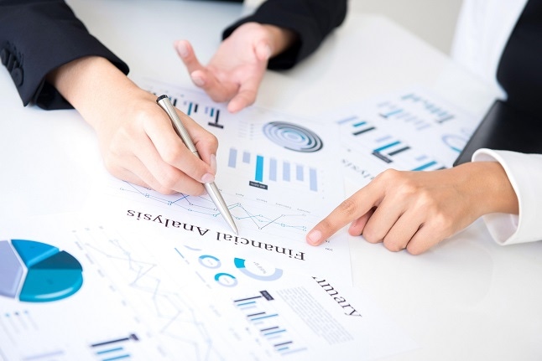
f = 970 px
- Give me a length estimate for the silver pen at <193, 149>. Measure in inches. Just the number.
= 5.1
